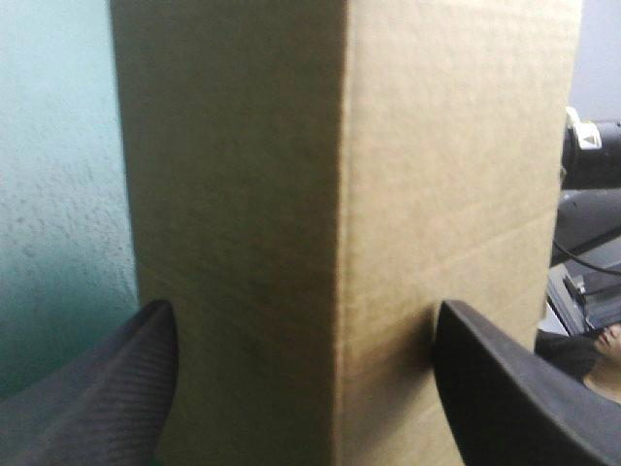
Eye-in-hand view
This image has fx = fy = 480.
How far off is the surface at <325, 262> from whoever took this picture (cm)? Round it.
around 9 cm
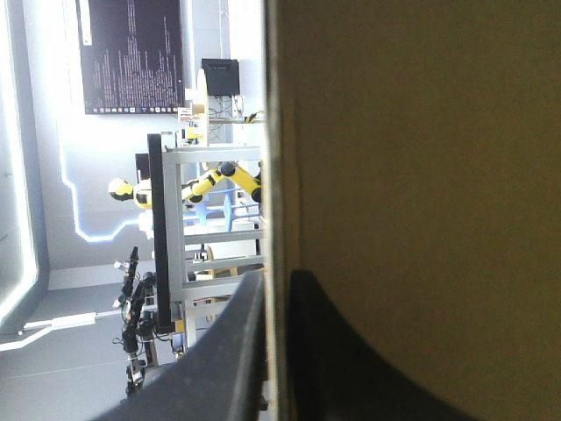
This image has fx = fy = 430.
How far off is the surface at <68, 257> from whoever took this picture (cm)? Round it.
around 465 cm
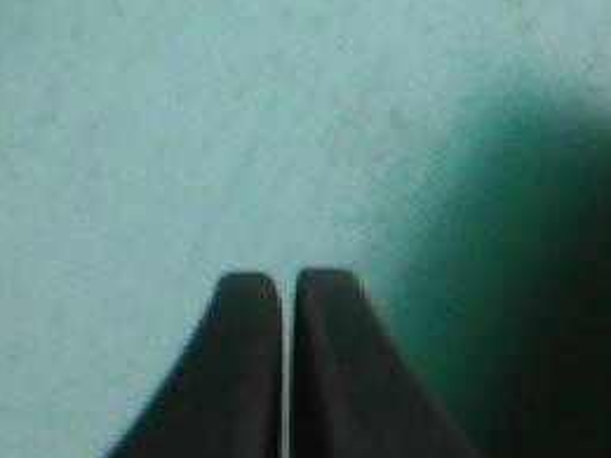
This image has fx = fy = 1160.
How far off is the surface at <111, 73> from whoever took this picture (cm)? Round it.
around 25 cm
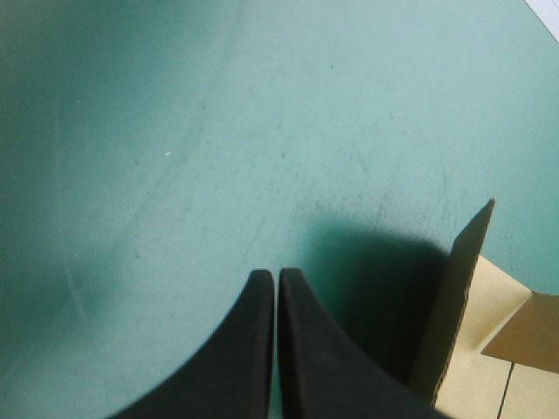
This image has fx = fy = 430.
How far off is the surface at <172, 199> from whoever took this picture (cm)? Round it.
around 24 cm
